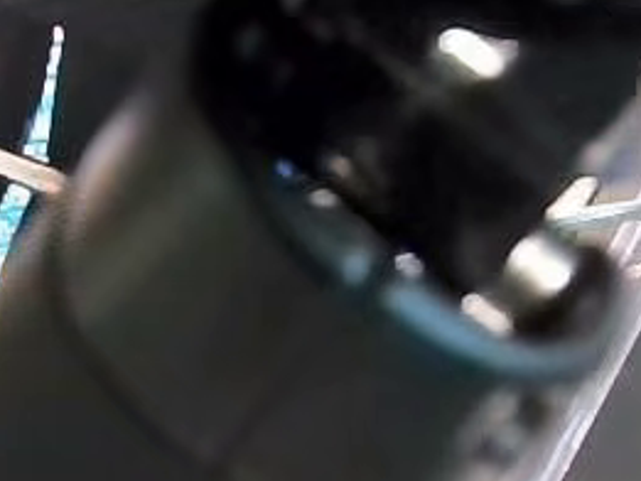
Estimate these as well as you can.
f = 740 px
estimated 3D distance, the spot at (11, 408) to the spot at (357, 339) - 0.02 m.
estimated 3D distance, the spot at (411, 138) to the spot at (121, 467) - 0.03 m.
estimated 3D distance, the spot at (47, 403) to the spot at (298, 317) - 0.02 m.
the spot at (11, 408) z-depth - 0.05 m.
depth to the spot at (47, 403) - 0.05 m.
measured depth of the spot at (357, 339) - 0.05 m.
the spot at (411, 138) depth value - 0.05 m.
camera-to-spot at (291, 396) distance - 0.05 m.
